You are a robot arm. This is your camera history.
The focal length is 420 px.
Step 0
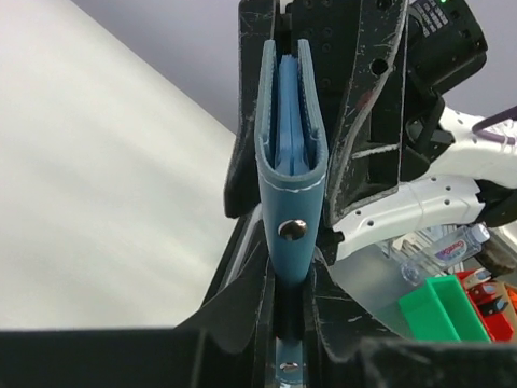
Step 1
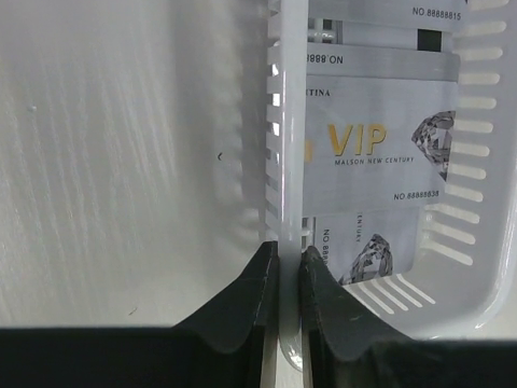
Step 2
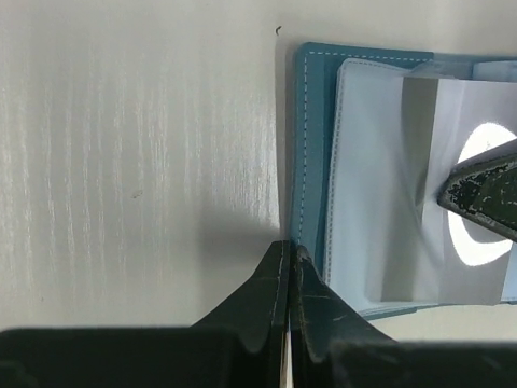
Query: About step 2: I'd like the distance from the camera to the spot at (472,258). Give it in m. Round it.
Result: 0.16 metres
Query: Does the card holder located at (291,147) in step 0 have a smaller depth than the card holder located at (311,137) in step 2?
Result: yes
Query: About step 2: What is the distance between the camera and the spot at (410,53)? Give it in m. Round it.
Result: 0.15 metres
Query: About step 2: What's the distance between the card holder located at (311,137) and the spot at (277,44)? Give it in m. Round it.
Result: 0.03 metres
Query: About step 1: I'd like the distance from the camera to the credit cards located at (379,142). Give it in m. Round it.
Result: 0.17 metres
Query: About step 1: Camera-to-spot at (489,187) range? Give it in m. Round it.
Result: 0.17 metres
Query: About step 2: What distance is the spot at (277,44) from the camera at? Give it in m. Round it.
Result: 0.14 metres
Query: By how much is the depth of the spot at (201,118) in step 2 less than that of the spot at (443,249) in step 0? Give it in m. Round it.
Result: 0.66 metres
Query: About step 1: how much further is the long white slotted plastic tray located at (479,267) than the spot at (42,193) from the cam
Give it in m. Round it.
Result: 0.03 metres
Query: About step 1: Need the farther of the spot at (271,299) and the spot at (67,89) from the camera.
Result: the spot at (67,89)
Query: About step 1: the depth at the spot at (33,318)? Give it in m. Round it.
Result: 0.15 metres
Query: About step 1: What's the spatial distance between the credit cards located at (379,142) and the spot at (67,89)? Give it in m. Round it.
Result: 0.12 metres
